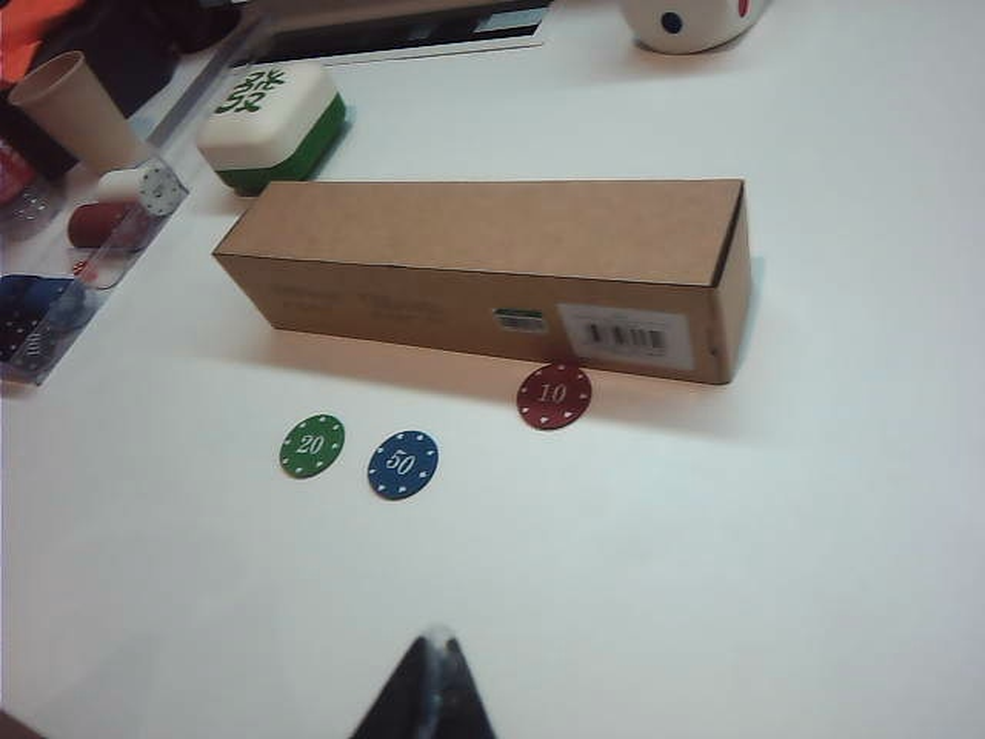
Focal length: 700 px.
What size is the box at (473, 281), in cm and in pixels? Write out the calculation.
Physical size ≈ 29.4 cm
Endpoints: (236, 281), (750, 281)
Size in the image = 750 − 236 = 514 px
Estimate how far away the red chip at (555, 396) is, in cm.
36.4
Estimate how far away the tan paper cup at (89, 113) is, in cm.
63.0
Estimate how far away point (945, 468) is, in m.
0.275
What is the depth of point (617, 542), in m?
0.299
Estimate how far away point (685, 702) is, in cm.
25.5
